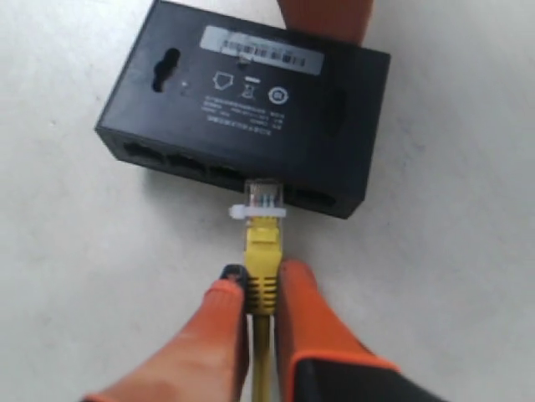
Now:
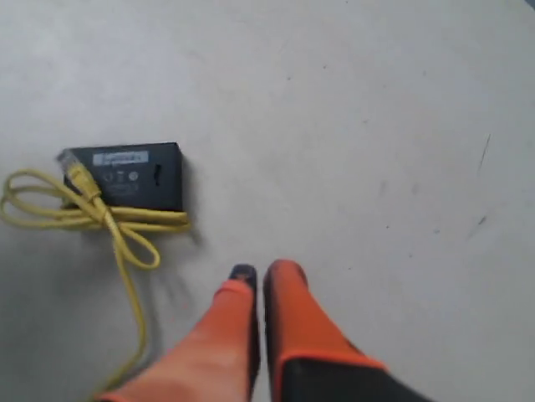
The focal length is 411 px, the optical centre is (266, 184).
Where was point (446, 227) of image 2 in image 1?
out of view
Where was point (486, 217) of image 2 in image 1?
out of view
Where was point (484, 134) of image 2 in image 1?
out of view
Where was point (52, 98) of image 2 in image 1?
out of view
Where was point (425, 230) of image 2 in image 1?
out of view
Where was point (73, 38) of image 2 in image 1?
out of view
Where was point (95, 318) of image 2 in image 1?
hidden
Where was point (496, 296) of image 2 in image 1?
out of view
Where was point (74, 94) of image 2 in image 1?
out of view
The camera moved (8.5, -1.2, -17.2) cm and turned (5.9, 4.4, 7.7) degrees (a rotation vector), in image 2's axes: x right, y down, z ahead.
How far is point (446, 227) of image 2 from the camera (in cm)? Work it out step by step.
In image 1: out of view, so can't triangulate
Estimated depth ≈ 33.0 cm
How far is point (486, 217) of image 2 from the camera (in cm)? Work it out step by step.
In image 1: out of view, so can't triangulate
Estimated depth ≈ 33.3 cm
